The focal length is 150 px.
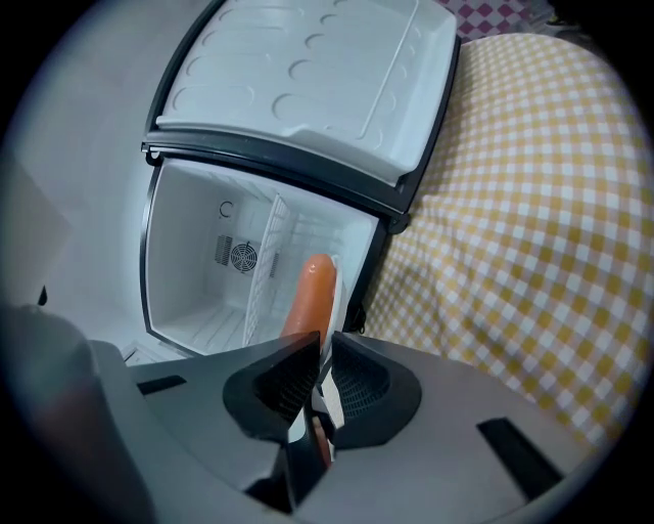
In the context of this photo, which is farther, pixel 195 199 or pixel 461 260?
pixel 195 199

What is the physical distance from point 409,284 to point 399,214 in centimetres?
10.3

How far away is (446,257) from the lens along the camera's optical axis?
154mm

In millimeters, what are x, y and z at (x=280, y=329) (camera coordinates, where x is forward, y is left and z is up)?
(454, 148, -223)

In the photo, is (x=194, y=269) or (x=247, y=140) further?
(x=194, y=269)

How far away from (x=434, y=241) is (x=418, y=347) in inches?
5.33

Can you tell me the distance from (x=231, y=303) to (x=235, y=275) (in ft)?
0.329

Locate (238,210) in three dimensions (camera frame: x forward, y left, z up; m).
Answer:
(0.405, 0.259, 0.142)

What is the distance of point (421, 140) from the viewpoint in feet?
0.401

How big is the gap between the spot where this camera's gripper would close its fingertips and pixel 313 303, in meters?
0.022

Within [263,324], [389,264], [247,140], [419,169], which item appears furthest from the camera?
[263,324]

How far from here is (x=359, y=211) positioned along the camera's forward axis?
0.246 m

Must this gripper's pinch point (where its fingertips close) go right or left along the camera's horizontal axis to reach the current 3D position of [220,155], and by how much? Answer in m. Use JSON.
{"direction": "left", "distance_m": 0.136}

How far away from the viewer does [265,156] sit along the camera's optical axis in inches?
6.34

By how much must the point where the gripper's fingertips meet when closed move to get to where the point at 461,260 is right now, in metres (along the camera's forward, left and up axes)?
(0.026, -0.149, 0.051)

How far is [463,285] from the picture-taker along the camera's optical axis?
0.409 ft

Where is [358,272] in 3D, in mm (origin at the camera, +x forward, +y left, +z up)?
(266, -55, -24)

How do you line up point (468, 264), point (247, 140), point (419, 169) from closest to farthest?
point (468, 264) → point (247, 140) → point (419, 169)

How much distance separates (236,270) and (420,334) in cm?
48.6

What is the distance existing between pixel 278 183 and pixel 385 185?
0.520 feet

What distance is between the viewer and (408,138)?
0.477ft

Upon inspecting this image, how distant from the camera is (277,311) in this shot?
47.7 centimetres

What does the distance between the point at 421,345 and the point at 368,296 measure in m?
0.165

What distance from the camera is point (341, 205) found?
0.790 feet

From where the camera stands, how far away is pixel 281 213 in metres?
0.332

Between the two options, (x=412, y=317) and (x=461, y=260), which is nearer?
(x=461, y=260)

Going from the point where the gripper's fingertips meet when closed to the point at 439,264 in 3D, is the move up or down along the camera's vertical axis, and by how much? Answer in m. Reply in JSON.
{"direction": "up", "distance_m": 0.046}
